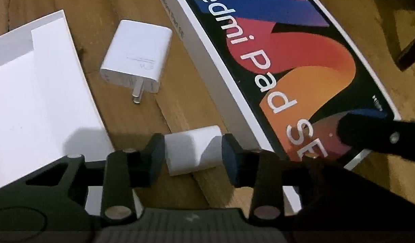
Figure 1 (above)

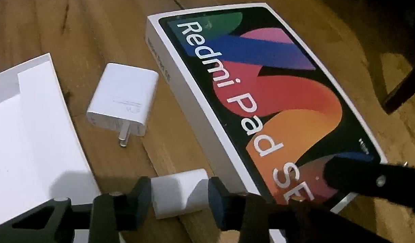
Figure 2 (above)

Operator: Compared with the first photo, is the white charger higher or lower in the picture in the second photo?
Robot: Lower
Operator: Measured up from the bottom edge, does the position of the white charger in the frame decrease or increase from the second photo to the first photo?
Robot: Increase
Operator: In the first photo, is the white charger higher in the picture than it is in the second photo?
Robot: Yes
